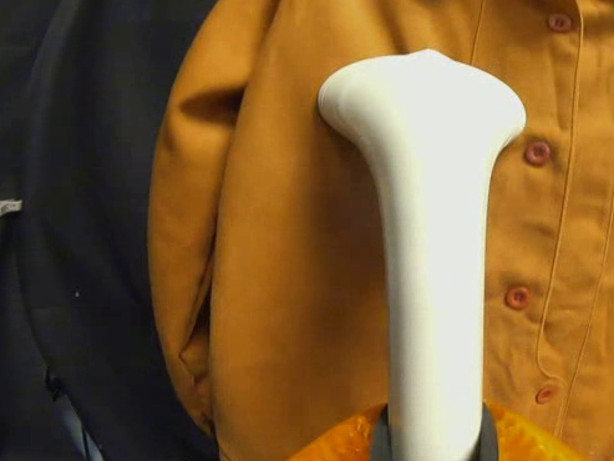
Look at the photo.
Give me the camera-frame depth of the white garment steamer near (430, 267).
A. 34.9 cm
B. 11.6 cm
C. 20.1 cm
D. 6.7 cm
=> B.
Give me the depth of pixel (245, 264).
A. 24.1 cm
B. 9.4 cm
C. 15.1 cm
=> A.
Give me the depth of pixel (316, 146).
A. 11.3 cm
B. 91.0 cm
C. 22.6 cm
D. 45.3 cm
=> C.
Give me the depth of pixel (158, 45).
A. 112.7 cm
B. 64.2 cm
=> B.
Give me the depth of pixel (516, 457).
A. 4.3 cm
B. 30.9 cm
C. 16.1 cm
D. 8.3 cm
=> D.
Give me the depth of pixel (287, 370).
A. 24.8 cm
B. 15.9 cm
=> A.
